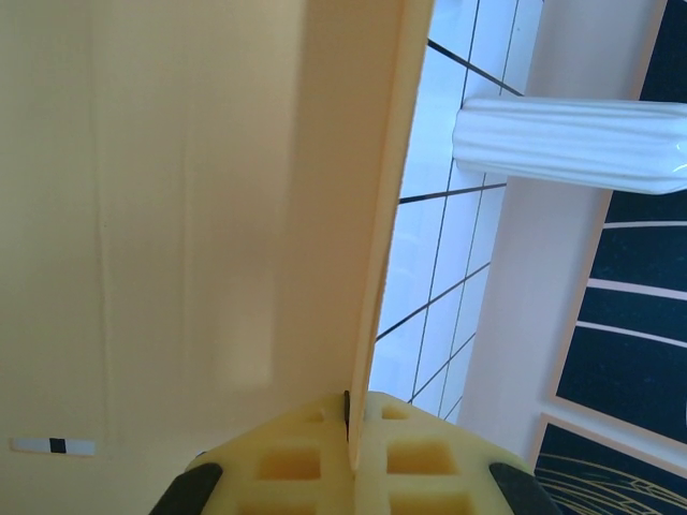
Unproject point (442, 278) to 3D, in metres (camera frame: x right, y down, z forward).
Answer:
(0.094, 0.015, 0.400)

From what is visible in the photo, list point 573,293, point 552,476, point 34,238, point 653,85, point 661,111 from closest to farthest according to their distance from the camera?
point 34,238, point 661,111, point 653,85, point 573,293, point 552,476

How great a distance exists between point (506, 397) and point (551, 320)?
0.13 m

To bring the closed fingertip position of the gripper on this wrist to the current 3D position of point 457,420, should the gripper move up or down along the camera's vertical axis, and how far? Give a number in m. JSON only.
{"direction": "down", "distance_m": 0.198}

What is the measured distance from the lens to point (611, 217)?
0.49m

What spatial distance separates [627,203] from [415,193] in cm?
32.9

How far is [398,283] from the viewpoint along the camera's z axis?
1.035 feet

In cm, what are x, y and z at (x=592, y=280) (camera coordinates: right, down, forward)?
(30.6, 2.3, 51.7)

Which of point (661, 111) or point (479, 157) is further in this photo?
point (479, 157)

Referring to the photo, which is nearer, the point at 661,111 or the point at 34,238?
the point at 34,238

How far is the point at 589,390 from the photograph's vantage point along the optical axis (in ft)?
1.78

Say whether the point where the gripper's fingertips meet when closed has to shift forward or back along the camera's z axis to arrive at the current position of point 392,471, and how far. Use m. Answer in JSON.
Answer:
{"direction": "back", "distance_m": 0.028}

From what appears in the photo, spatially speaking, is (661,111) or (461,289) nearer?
(661,111)

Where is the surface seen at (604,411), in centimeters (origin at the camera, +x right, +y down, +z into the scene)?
(33.5, 19.2, 53.8)

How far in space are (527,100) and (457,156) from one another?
6.4 centimetres

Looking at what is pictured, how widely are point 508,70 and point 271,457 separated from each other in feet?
1.46

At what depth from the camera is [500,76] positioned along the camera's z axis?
1.307 ft

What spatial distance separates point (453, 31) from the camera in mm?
289

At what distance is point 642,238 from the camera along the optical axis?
0.48 m

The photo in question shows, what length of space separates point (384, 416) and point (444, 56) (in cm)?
27.6

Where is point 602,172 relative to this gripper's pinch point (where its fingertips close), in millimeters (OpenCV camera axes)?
(174, -95, 191)

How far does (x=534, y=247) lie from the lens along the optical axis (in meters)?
0.54

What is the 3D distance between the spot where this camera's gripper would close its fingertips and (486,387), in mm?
582

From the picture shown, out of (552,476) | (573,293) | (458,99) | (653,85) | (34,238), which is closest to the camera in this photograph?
(34,238)

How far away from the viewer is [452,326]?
0.47m

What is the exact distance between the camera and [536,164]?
308 millimetres

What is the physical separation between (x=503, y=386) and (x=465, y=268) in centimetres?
24.7
